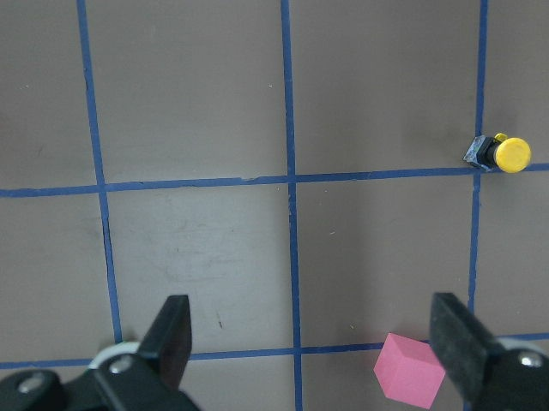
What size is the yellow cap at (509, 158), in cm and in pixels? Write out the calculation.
True size ≈ 3.8 cm
Edges: (500, 168), (526, 142)
Apparent size = √((526 − 500)² + (168 − 142)²) = 37 px
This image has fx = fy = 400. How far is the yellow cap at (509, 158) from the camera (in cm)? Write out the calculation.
Depth = focal length × true size / apparent size = 400 × 3.8 / 37 = 41.1 cm
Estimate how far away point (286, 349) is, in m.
0.549
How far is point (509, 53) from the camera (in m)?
0.493
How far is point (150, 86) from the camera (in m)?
0.486
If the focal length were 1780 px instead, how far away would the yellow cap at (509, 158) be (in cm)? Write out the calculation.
Depth = focal length × true size / apparent size = 1780 × 3.8 / 37 = 182.8 cm
